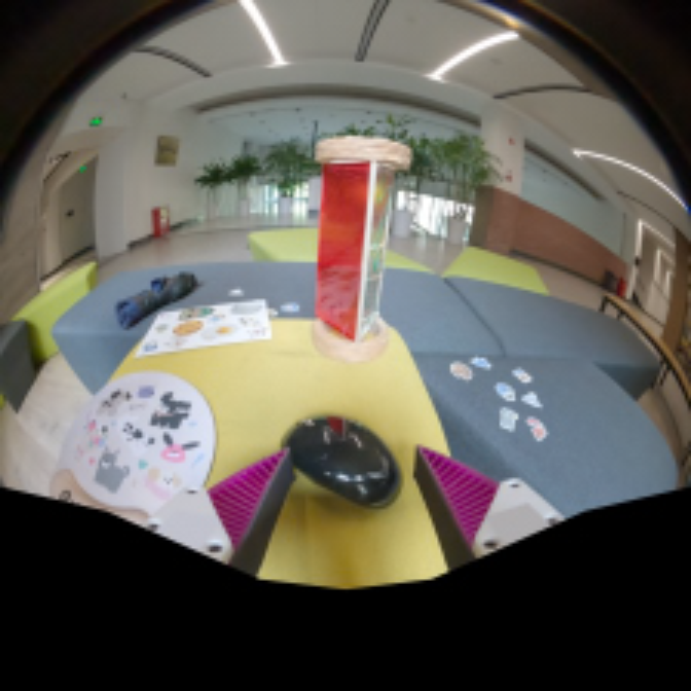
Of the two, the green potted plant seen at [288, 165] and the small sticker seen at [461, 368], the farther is the green potted plant.
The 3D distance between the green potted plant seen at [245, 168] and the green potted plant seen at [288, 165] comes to 100.6 cm.
